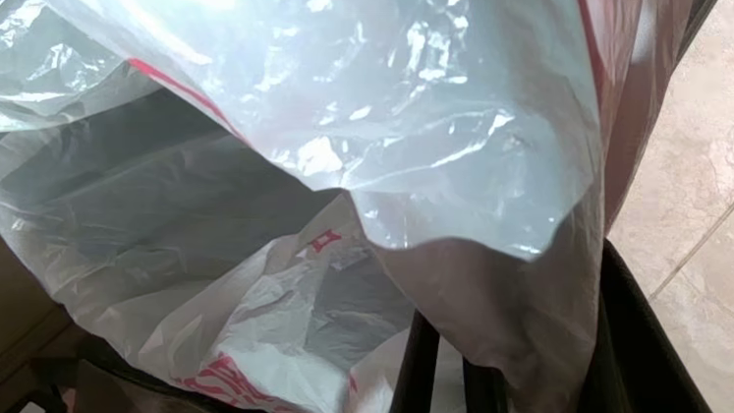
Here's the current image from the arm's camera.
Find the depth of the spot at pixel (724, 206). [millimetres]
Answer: approximately 374 millimetres
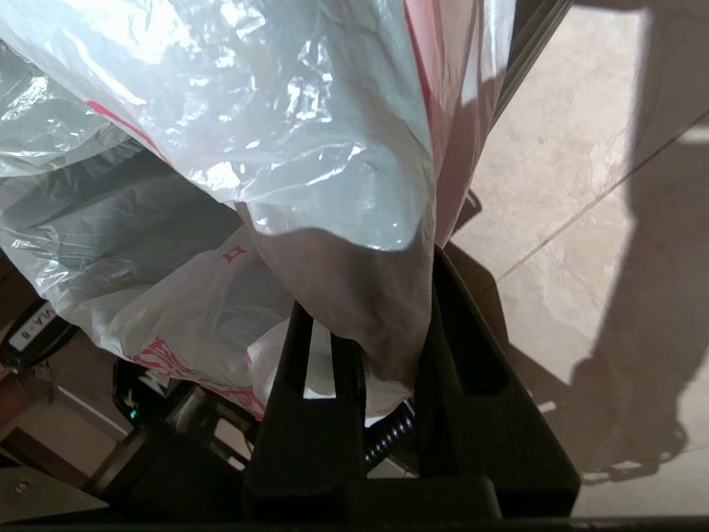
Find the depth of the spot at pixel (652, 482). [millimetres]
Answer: approximately 601 millimetres
